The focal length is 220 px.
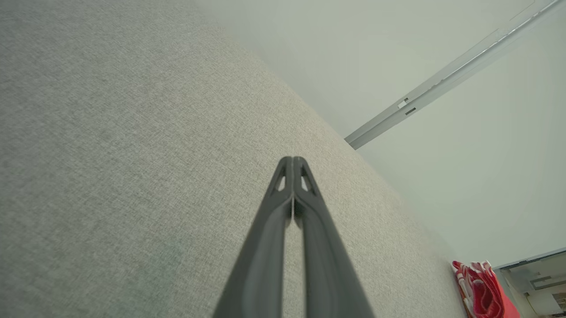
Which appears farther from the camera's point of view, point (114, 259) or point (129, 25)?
point (129, 25)

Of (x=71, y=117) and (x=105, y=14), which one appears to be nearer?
(x=71, y=117)

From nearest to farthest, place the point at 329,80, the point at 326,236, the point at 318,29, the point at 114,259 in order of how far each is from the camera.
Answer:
the point at 326,236 < the point at 114,259 < the point at 318,29 < the point at 329,80

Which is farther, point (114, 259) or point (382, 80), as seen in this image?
point (382, 80)

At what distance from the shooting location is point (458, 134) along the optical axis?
712mm

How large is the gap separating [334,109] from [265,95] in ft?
1.567

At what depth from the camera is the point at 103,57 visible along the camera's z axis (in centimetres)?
18.1

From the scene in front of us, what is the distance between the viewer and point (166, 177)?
16.3 cm

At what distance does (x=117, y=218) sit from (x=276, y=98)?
26.4 cm

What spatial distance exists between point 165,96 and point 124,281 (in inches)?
6.04

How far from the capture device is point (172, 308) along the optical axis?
128 mm

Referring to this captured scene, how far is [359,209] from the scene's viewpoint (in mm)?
321

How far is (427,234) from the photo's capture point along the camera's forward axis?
0.492 m

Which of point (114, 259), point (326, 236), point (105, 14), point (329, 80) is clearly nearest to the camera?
point (326, 236)

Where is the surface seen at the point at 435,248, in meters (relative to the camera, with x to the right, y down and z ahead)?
(0.347, 0.222, 0.472)

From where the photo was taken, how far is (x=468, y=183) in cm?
80.6

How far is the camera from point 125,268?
0.123 meters

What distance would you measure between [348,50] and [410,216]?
0.488 metres

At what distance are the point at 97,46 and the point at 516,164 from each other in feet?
3.749

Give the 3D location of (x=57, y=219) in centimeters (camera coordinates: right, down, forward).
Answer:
(-12.7, 3.8, 11.3)

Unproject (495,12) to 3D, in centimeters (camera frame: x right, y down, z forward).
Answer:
(54.0, -35.6, 50.5)

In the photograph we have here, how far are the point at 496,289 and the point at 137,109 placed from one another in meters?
0.618

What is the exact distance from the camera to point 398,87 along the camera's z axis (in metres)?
0.666
